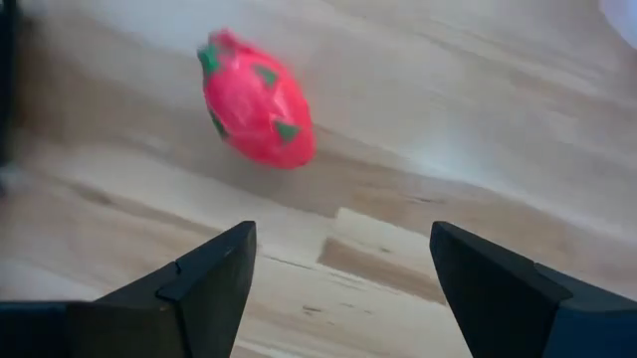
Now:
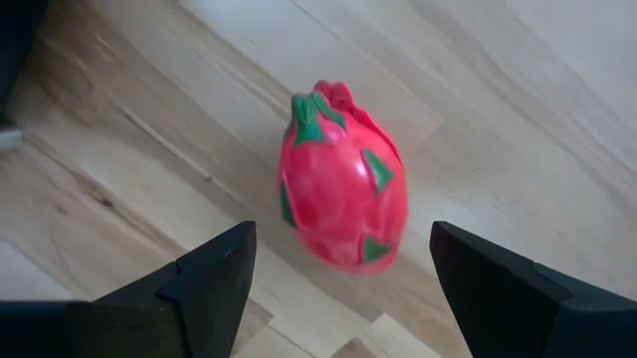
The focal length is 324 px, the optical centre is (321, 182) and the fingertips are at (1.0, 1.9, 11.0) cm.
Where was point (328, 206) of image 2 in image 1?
[241, 107]
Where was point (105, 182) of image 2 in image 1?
[97, 184]
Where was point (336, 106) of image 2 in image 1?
[227, 46]
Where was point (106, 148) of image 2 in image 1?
[89, 157]
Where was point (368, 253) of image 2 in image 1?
[284, 133]
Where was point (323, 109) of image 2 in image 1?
[218, 50]
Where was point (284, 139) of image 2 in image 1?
[203, 82]
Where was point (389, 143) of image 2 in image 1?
[273, 58]
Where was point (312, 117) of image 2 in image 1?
[211, 57]
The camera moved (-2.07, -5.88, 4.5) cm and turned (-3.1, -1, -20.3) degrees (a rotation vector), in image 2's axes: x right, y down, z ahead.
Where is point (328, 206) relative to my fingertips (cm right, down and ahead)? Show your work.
In image 1: (241, 107)
Lens distortion: small
Corrected for the turn = (241, 107) rotated by (3.1, 1, 20.3) degrees = (280, 66)
Disparity in y = 66 - 206 = -140 px
Pixels from centre = 66 - 182 = -116 px
Depth = (focal length * move down - pixels from centre * move ahead) / disparity = (324 * (-5.88) - (-116) * 4.5) / (-140) = (-1905.12 - (-522)) / (-140) = -1383.12 / (-140) = 9.9 cm
Right of the camera = (x - centre x) * depth / focal length = (328 - 321) * 9.9 / 324 = 0.2 cm
Down from the camera = (y - centre y) * depth / focal length = (206 - 182) * 9.9 / 324 = 0.7 cm
Offset = (right, down, depth) - fingertips = (0.2, 0.7, 9.9) - (1.0, 1.9, 11.0) = (-0.8, -1.2, -1.1) cm
Between the fingers? maybe
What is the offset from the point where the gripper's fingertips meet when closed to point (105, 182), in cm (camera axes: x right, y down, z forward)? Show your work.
In image 1: (97, 184)
Lens distortion: small
Corrected for the turn = (97, 184) rotated by (3.1, 1, 20.3) degrees = (120, 90)
Disparity in y = 90 - 182 = -92 px
Pixels from centre = 90 - 182 = -92 px
Depth = (focal length * move down - pixels from centre * move ahead) / disparity = (324 * (-5.88) - (-92) * 4.5) / (-92) = (-1905.12 - (-414)) / (-92) = -1491.12 / (-92) = 16.2 cm
Right of the camera = (x - centre x) * depth / focal length = (105 - 321) * 16.2 / 324 = -10.8 cm
Down from the camera = (y - centre y) * depth / focal length = (182 - 182) * 16.2 / 324 = 0.0 cm
Offset = (right, down, depth) - fingertips = (-10.8, 0.0, 16.2) - (1.0, 1.9, 11.0) = (-11.8, -1.9, 5.2) cm
Between the fingers? no
